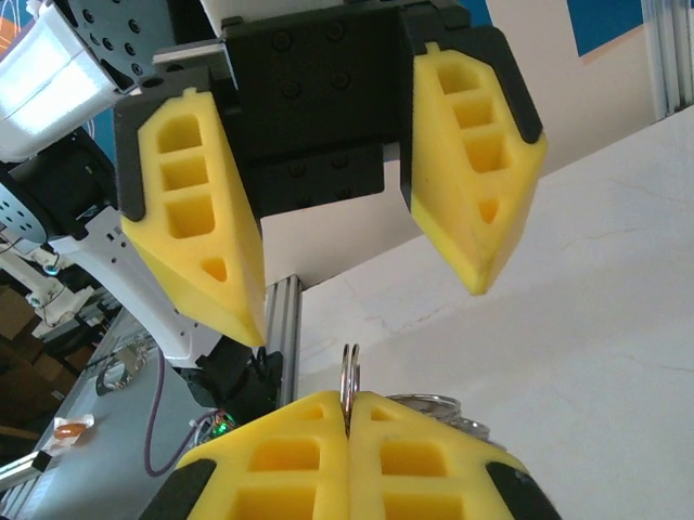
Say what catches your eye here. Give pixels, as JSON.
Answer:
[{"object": "small split ring", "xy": [347, 374]}]

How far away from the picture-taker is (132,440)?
69.0cm

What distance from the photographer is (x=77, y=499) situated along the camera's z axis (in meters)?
0.64

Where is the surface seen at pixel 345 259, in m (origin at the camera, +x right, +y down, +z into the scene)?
(0.001, -0.001, 0.833)

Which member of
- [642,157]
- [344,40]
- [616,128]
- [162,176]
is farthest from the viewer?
[616,128]

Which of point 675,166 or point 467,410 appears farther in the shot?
point 675,166

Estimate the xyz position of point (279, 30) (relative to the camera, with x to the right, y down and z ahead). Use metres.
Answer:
(-0.019, -0.065, 0.120)

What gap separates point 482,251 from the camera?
0.312ft

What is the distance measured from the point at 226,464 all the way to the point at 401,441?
0.03m

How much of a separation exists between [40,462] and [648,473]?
911 millimetres

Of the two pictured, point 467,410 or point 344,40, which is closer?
point 344,40

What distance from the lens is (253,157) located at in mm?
147

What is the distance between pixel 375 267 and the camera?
0.73 meters

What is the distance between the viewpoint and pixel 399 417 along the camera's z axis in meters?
0.08

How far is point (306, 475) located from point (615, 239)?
1.880ft

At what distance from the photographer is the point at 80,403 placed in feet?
2.87

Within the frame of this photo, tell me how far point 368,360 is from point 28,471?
666 millimetres

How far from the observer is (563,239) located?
563 mm
